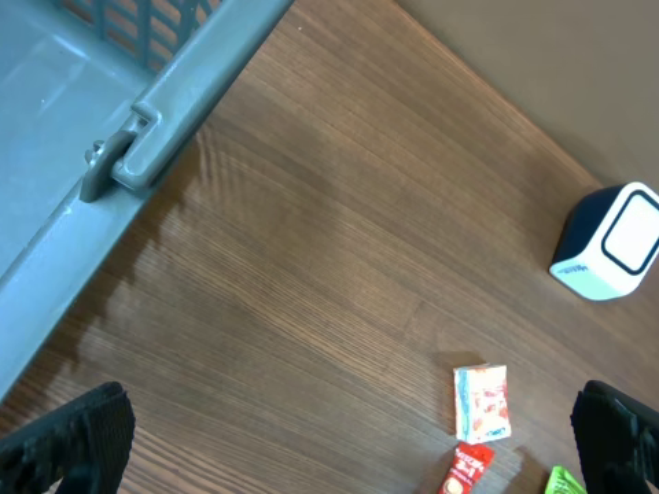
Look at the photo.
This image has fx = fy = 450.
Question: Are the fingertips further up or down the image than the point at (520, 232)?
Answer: down

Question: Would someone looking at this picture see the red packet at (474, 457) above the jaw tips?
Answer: no

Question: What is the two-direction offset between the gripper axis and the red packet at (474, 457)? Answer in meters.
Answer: right by 0.120, down by 0.315

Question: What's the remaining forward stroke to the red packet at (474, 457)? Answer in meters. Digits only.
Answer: 0.239

